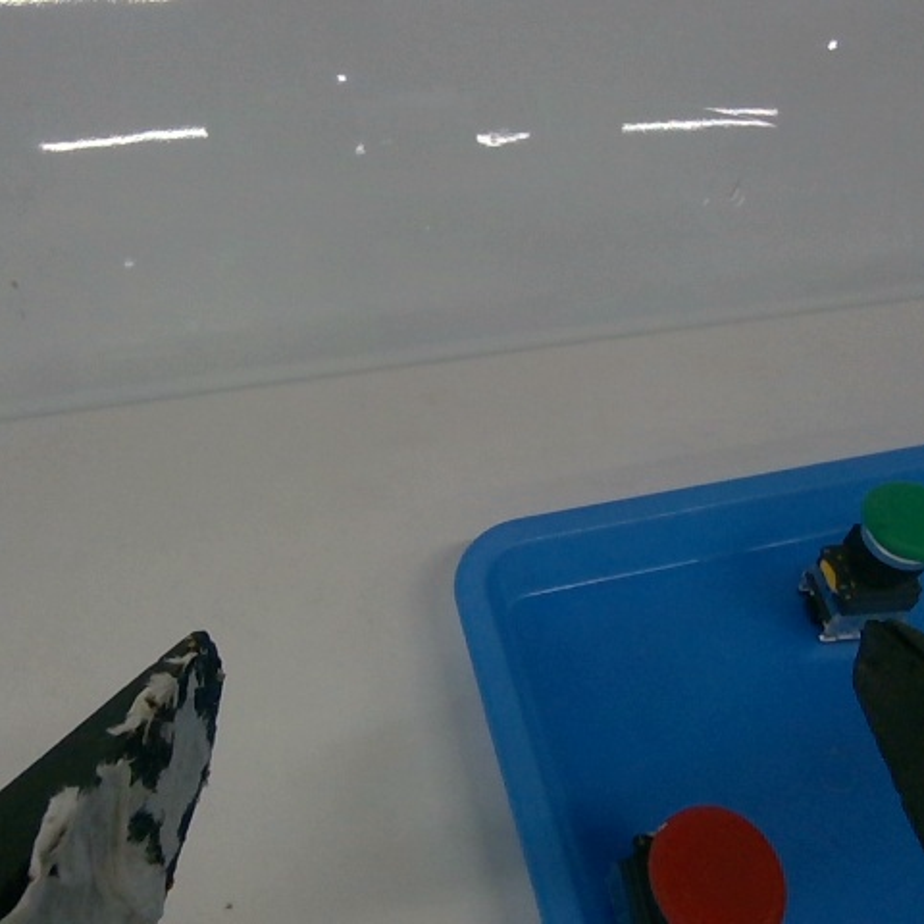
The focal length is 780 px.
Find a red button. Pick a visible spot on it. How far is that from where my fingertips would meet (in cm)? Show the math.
Where the fingertips would meet: pixel (547, 655), depth ≈ 10.0 cm
Red button: pixel (715, 871), depth ≈ 21.6 cm
Ahead = object depth - fingertip depth = 21.6 - 10.0 = 11.6 cm
Right of the fingertips ≈ 5.7 cm
Down from the fingertips ≈ 8.7 cm
Straight-line distance = sqrt(ahead^2 + right^2 + down^2) = sqrt(11.6^2 + 5.7^2 + 8.7^2) = 15.6 cm
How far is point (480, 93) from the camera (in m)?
0.42
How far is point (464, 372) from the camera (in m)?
0.47
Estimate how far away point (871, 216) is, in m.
0.52
